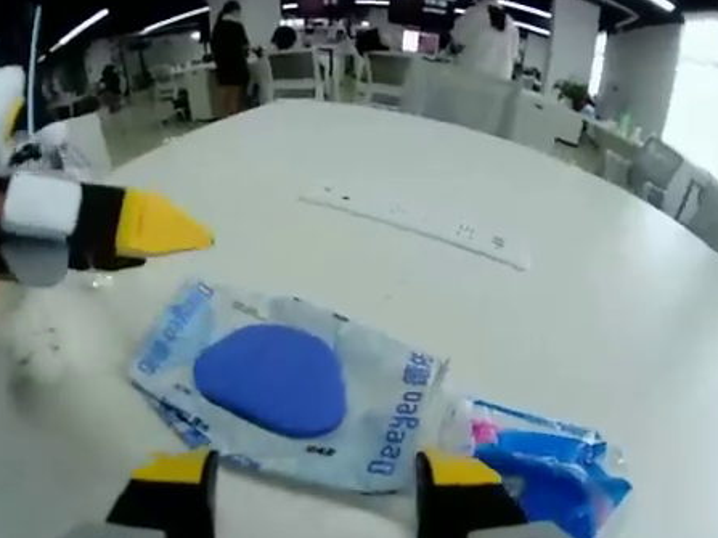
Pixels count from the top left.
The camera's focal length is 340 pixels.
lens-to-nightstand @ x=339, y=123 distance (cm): not visible
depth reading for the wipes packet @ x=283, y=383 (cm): 20
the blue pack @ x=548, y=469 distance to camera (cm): 15
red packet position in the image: not visible
